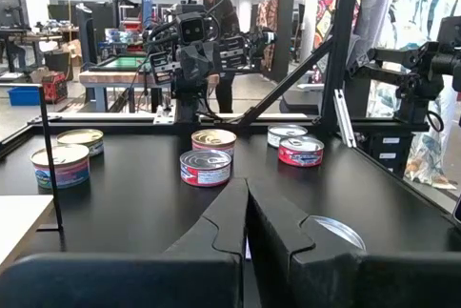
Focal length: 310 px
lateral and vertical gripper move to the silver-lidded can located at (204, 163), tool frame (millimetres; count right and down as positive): [-40, 166]
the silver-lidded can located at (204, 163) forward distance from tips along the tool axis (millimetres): 390
